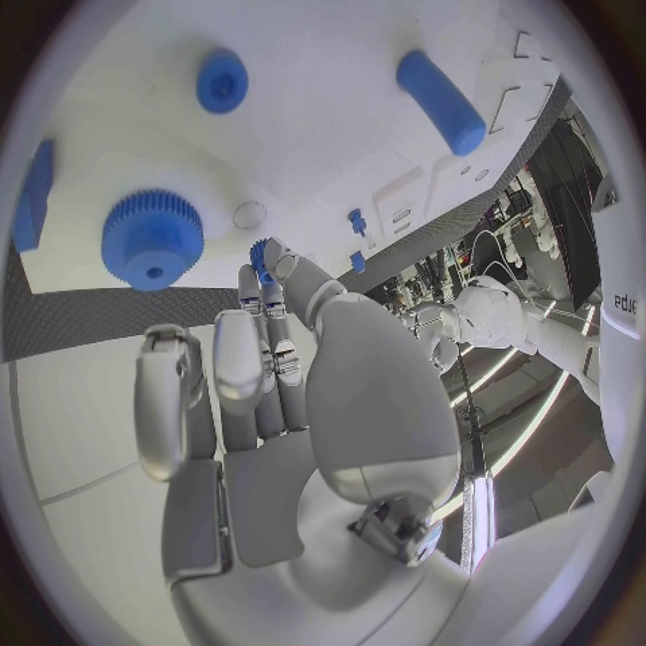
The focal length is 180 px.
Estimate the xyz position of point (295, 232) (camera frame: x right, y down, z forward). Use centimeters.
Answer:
(-2.0, -6.5, 15.5)

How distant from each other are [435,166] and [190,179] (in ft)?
0.634

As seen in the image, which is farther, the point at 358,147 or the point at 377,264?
the point at 377,264

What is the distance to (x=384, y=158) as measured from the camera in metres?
0.107

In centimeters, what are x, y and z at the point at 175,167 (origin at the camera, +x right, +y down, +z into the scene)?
(-6.4, -5.6, 5.6)

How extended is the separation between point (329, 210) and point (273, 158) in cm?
7.4

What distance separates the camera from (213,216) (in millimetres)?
95

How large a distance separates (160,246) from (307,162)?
0.288 ft

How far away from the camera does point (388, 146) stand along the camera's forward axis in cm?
9.6

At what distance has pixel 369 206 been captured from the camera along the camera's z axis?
16.3cm

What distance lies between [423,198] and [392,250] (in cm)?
18.3

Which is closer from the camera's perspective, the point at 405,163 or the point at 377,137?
the point at 377,137

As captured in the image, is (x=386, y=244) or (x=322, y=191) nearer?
(x=322, y=191)

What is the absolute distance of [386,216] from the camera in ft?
0.586

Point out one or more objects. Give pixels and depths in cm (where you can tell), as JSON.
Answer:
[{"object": "blue gear", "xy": [151, 241]}, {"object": "board", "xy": [337, 150], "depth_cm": 8.9}]

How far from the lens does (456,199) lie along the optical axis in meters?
0.203

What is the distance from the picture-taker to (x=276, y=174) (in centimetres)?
9.0

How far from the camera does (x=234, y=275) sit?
0.568 ft
